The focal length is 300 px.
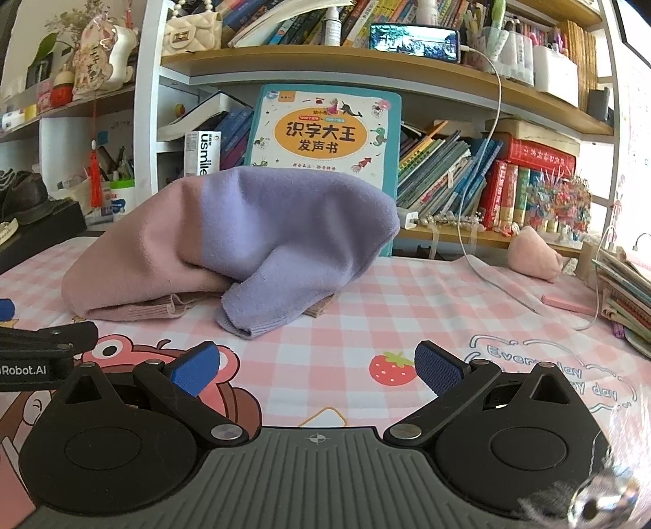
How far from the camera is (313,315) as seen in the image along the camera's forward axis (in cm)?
29.0

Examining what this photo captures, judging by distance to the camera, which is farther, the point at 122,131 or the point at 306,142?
the point at 122,131

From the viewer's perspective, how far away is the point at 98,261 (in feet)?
0.834

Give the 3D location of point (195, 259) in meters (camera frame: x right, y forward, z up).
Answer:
(-0.116, 0.280, 0.012)

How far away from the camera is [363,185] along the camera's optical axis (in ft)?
0.898

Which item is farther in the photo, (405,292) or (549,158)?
(549,158)

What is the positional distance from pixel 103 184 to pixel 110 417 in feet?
2.221

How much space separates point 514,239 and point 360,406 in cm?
41.8

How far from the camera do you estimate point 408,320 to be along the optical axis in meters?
0.293

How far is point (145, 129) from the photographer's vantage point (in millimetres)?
417

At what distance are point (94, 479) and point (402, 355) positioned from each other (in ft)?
0.779

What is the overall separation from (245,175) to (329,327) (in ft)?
0.534

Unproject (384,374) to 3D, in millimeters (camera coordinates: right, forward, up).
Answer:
(52, 218, -77)

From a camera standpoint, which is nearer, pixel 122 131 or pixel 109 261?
pixel 109 261

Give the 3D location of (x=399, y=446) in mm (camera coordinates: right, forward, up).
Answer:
(17, 53, -35)

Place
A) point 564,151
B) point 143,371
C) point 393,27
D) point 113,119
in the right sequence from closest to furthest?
point 143,371 < point 393,27 < point 564,151 < point 113,119

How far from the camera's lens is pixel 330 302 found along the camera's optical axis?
0.316 m

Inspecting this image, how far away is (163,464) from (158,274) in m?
0.234

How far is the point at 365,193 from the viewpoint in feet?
0.892

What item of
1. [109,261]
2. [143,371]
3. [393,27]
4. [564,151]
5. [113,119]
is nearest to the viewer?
[143,371]

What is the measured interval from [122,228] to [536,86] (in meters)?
0.640

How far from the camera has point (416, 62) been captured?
1.228ft

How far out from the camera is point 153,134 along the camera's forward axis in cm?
42.8
